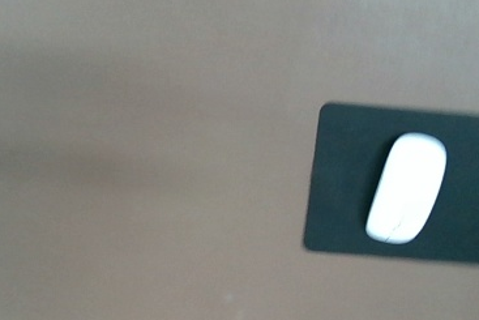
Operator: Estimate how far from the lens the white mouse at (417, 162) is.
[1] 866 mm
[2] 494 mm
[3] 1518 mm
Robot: [2] 494 mm
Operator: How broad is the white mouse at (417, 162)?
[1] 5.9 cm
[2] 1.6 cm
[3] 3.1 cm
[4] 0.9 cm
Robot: [1] 5.9 cm
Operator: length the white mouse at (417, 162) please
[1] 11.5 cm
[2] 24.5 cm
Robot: [1] 11.5 cm
